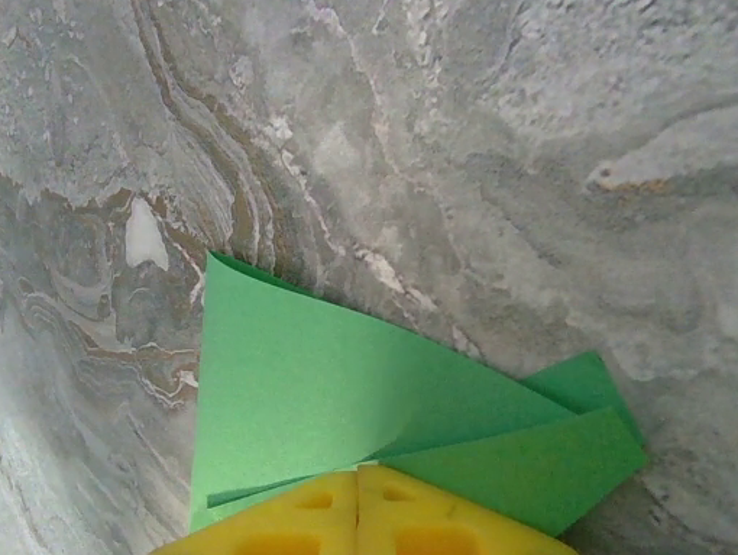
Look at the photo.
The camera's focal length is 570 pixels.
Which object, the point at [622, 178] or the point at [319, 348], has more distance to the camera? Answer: point at [319, 348]
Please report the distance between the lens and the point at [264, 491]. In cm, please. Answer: 11.1
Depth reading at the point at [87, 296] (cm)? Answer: 16.6
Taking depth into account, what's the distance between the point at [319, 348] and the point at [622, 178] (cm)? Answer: 5.4
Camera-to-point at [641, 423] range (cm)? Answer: 6.6
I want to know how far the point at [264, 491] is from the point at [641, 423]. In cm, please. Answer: 7.4
